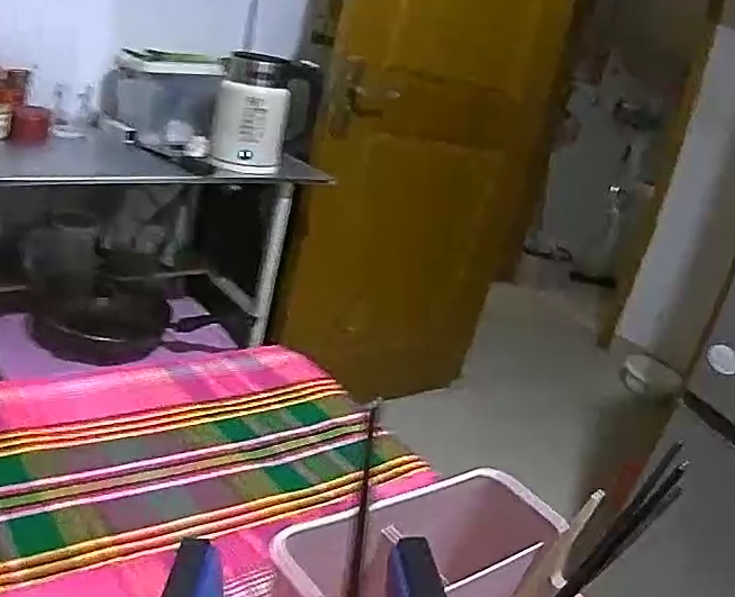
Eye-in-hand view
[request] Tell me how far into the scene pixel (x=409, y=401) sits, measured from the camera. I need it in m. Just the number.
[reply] 2.190
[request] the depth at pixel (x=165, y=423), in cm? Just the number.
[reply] 57.0
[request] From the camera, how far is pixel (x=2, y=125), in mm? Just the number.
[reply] 1276
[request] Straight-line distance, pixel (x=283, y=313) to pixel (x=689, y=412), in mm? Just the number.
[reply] 982
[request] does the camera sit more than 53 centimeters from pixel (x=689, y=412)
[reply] Yes
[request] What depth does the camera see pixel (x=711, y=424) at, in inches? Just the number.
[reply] 44.3
